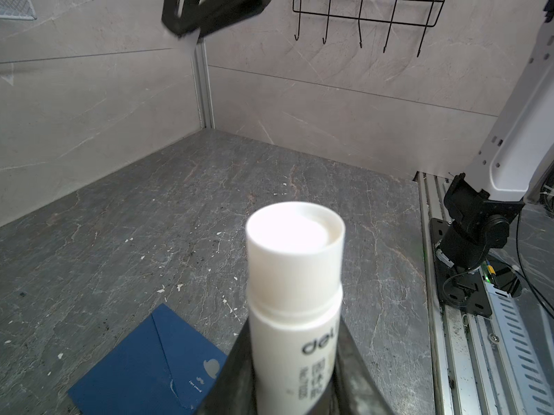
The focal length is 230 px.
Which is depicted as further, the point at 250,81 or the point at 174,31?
the point at 250,81

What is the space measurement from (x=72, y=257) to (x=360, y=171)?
0.630m

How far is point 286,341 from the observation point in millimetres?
53

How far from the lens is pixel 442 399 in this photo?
0.259m

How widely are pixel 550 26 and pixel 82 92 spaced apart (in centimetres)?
76.5

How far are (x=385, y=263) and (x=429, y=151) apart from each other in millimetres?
387

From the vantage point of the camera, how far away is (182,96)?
2.448 feet

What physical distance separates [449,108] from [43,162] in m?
0.904

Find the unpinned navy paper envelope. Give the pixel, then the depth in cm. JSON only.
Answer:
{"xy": [143, 362], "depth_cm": 28.8}

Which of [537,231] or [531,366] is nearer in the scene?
[531,366]

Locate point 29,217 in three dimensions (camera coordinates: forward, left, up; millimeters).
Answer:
(464, 450, -16)

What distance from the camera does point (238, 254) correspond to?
41.0cm

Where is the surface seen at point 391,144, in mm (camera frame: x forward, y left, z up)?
(640, -332, 173)

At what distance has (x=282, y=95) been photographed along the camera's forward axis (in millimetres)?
712

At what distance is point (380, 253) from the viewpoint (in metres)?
0.415

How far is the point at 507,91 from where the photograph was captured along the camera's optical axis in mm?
469

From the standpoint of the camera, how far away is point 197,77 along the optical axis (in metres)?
0.771

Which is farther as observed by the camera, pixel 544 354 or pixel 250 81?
pixel 250 81

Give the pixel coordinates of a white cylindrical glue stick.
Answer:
[294, 273]
